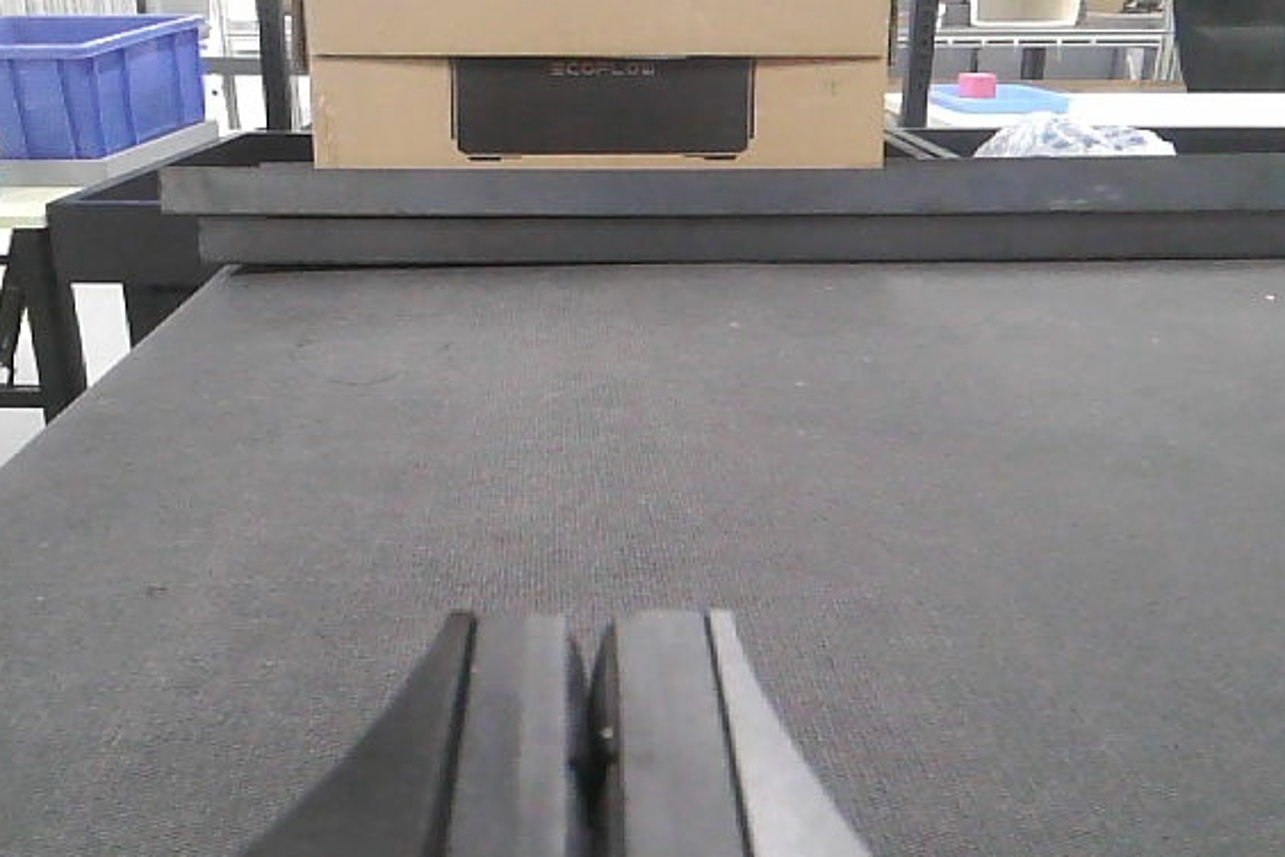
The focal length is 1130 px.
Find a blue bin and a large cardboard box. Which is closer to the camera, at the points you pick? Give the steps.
Blue bin: pixel (28, 78), depth ≈ 140.6 cm
Large cardboard box: pixel (598, 23), depth ≈ 87.8 cm
Depths: 87.8 < 140.6
Closer to the camera: large cardboard box
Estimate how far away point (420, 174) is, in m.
0.88
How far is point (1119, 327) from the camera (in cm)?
75.9
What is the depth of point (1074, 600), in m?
0.43
